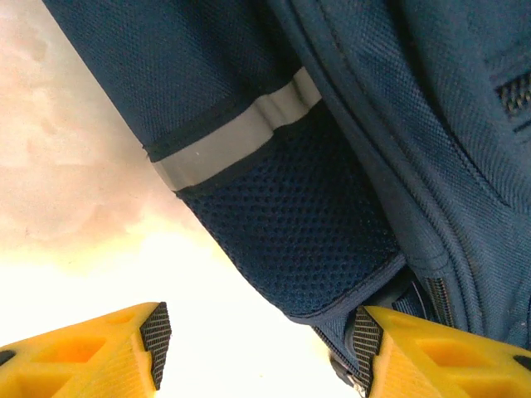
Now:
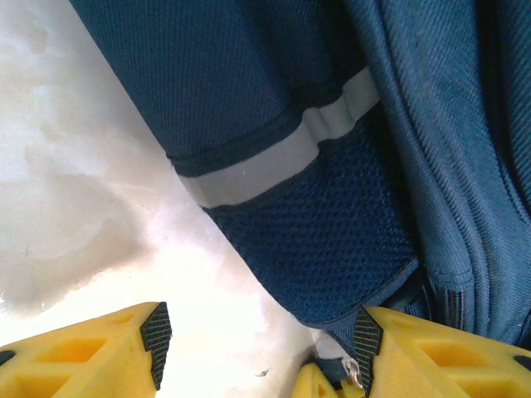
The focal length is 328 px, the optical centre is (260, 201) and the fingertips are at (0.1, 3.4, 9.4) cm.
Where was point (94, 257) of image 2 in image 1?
[87, 240]
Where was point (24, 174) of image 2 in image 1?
[25, 162]
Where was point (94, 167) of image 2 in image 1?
[86, 158]
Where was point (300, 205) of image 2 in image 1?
[261, 188]
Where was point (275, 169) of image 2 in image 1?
[226, 148]
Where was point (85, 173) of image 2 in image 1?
[78, 163]
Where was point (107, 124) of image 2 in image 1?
[97, 121]
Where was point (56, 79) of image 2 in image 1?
[53, 82]
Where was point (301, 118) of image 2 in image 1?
[251, 103]
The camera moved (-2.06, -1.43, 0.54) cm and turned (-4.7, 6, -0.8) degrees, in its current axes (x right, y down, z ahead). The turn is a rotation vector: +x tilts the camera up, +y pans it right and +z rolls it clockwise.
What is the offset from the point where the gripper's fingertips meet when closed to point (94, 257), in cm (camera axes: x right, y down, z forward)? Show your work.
In image 1: (87, 240)
Lens distortion: small
With the camera's turn undone = (87, 240) rotated by (4.7, -6, 0.8) degrees = (41, 212)
Parallax in x = 41 - 94 = -53 px
Pixels from centre = 41 - 260 = -219 px
Depth = (focal length × move right - pixels from centre × move ahead) / parallax = (328 × (-2.06) - (-219) × 0.54) / (-53) = (-675.68 - (-118.26)) / (-53) = -557.42 / (-53) = 10.5 cm
Right of the camera = (x - centre x) × depth / focal length = (94 - 260) × 10.5 / 328 = -5.3 cm
Down from the camera = (y - centre y) × depth / focal length = (257 - 201) × 10.5 / 328 = 1.8 cm
From the fingertips = (right, down, depth) - fingertips = (-5.3, 1.8, 10.5) - (0.1, 3.4, 9.4) = (-5.4, -1.6, 1.1) cm
Between the fingers? no
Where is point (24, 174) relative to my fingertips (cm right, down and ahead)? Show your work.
In image 1: (25, 162)
Lens distortion: small
With the camera's turn undone = (25, 162) rotated by (4.7, -6, 0.8) degrees = (-35, 126)
Parallax in x = -35 - 24 = -59 px
Pixels from centre = -35 - 260 = -295 px
Depth = (focal length × move right - pixels from centre × move ahead) / parallax = (328 × (-2.06) - (-295) × 0.54) / (-59) = (-675.68 - (-159.3)) / (-59) = -516.38 / (-59) = 8.8 cm
Right of the camera = (x - centre x) × depth / focal length = (24 - 260) × 8.8 / 328 = -6.3 cm
Down from the camera = (y - centre y) × depth / focal length = (174 - 201) × 8.8 / 328 = -0.7 cm
From the fingertips = (right, down, depth) - fingertips = (-6.3, -0.7, 8.8) - (0.1, 3.4, 9.4) = (-6.4, -4.1, -0.6) cm
Between the fingers? no
